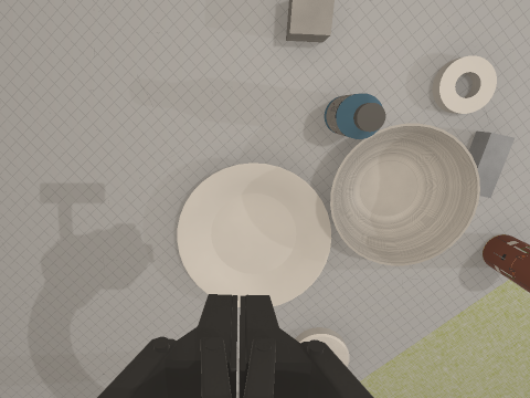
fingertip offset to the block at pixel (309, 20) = 3 in right, 5 in up, 15 in forward
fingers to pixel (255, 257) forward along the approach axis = 14 in
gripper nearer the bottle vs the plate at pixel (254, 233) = the bottle
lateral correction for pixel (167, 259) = left
